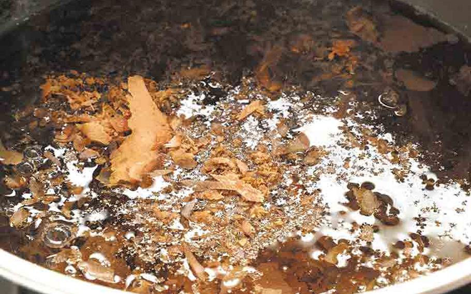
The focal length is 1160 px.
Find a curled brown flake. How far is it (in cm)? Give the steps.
Position in the image: (141, 136)
Opposite edges: (131, 182), (143, 78)
Apparent size = sqrt((143 - 131)^2 + (182 - 78)^2) = 105 px
Physical size ≈ 4.0 cm
Depth = focal length * physical size / apparent size = 1160 * 4.0 / 105 = 44.2 cm
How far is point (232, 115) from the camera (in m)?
0.461
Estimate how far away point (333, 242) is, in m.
0.411
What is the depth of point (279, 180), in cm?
43.4
